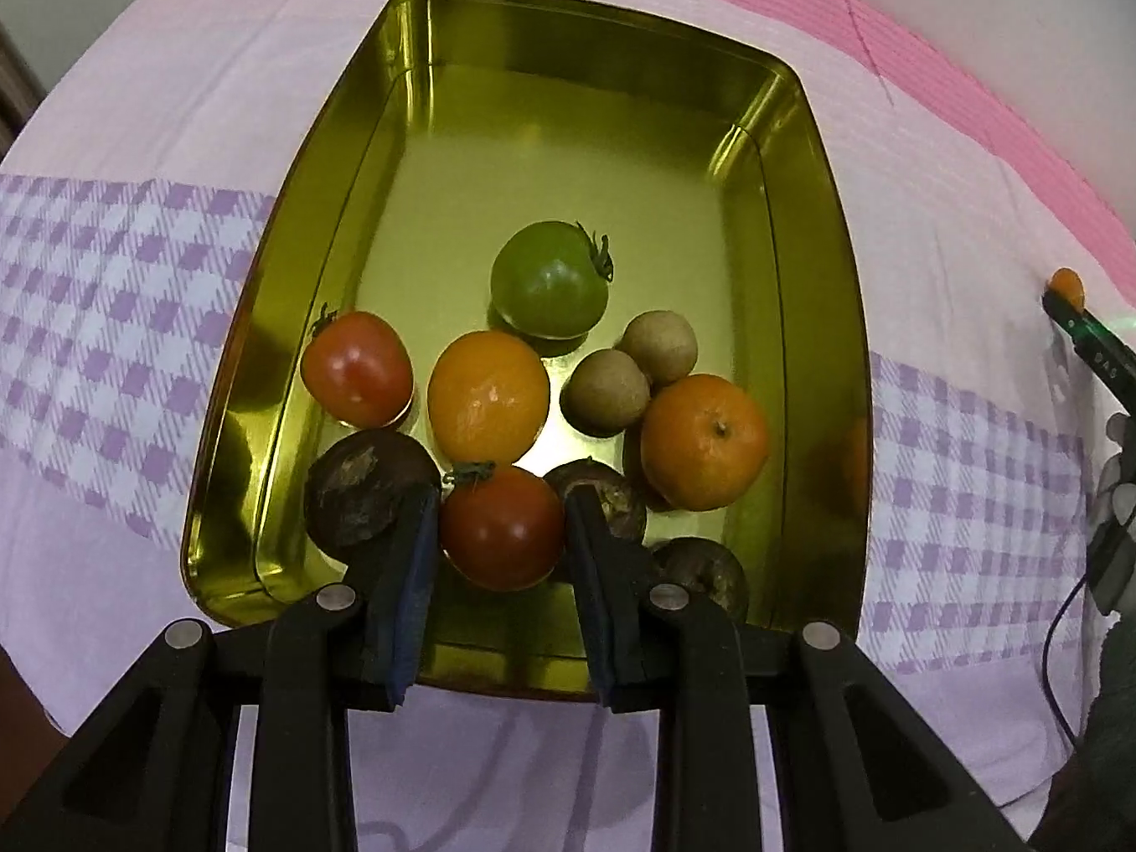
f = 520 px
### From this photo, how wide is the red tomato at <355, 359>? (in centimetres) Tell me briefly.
The red tomato at <355, 359> is approximately 3.3 cm in width.

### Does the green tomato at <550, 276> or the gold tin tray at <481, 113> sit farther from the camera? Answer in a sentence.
Comparing the gold tin tray at <481, 113> and the green tomato at <550, 276>, the more distant object is the gold tin tray.

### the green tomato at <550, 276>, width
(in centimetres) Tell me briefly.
Width-wise, the green tomato at <550, 276> comes in at 3.5 cm.

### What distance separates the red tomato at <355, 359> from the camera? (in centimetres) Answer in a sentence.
From the viewpoint of this photo, the red tomato at <355, 359> is 13.9 cm away.

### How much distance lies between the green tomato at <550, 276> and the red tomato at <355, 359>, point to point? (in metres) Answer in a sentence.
The direct distance between the green tomato at <550, 276> and the red tomato at <355, 359> works out to 0.060 m.

